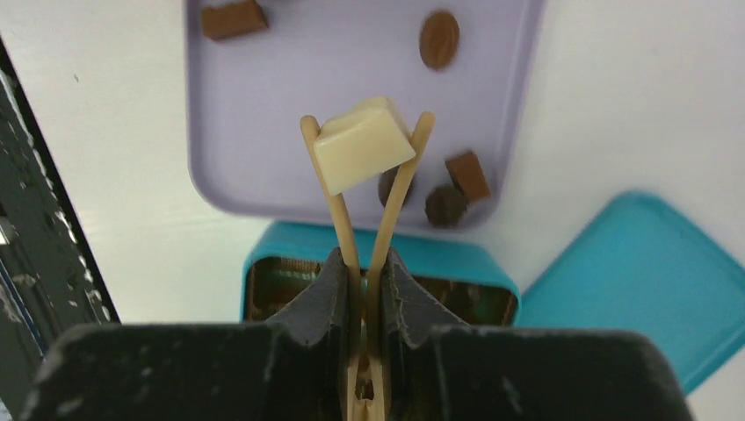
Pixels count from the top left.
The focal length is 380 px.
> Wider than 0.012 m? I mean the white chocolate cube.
yep
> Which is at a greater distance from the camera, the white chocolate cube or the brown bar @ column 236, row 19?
brown bar
